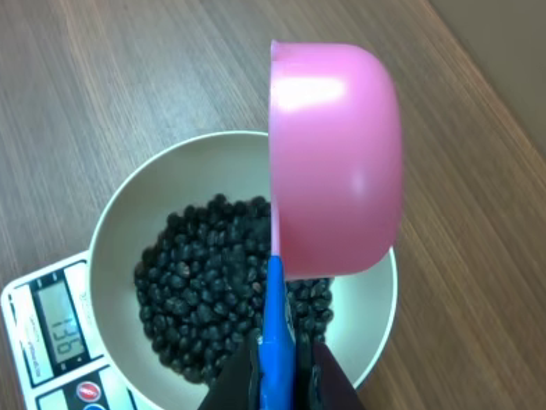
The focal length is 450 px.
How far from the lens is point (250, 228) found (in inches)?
12.10

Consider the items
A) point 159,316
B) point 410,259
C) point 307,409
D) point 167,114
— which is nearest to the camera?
point 307,409

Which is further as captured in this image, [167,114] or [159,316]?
[167,114]

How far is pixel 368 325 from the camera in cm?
26.3

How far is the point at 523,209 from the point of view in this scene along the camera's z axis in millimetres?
402

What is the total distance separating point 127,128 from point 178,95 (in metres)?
0.055

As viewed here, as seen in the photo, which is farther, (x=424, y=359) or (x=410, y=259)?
(x=410, y=259)

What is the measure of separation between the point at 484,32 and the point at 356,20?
13.1 cm

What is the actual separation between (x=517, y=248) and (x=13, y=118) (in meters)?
0.443

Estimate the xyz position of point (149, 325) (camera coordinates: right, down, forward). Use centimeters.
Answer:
(-7.4, 7.3, 27.4)

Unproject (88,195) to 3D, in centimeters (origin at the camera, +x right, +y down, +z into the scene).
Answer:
(-14.5, -0.8, 35.9)

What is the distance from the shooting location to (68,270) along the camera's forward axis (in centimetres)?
31.3

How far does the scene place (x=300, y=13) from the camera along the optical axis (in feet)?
1.525

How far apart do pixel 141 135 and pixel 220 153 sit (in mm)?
130

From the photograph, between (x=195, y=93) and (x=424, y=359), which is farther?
(x=195, y=93)

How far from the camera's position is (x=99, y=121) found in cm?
38.6

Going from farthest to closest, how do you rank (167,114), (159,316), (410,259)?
1. (167,114)
2. (410,259)
3. (159,316)

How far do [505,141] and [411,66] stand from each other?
0.389 ft

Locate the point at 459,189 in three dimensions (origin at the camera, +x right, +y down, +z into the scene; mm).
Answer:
(169, -14, 402)

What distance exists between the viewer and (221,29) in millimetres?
443

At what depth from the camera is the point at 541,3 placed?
381mm

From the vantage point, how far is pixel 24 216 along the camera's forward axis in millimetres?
346

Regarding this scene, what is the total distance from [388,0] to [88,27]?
0.313 meters
